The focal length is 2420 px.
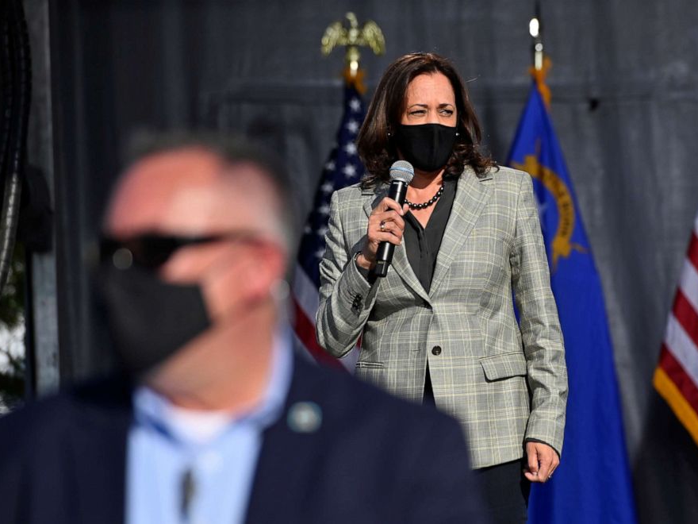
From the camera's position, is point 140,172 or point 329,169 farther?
point 329,169

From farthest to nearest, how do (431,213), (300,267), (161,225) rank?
(300,267) > (431,213) > (161,225)

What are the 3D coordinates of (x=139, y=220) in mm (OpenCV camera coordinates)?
(-239, -47, 2757)

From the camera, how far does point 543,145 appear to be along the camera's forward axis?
9.71 m

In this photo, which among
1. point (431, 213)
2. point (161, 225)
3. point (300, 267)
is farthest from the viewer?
point (300, 267)

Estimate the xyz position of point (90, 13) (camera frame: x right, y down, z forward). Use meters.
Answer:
(-1.13, -1.08, 10.57)

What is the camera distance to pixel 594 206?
10403mm

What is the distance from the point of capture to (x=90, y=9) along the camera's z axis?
34.7 feet

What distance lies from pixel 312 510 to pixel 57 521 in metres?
0.29

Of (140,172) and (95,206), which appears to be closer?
(140,172)

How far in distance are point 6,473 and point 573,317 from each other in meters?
6.76

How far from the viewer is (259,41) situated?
1053 cm

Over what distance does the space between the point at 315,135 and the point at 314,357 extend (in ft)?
4.11

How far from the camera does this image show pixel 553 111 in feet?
34.3

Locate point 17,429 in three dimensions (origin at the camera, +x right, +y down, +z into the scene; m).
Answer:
(-0.39, 0.20, 2.83)

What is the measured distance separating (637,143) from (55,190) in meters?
2.53

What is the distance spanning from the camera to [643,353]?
1039cm

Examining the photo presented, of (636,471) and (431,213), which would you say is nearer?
(431,213)

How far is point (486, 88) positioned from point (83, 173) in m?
1.80

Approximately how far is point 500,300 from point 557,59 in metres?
4.54

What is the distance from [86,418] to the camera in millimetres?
2838

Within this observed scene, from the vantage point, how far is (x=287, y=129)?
34.8 ft

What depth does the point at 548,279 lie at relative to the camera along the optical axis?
609 centimetres
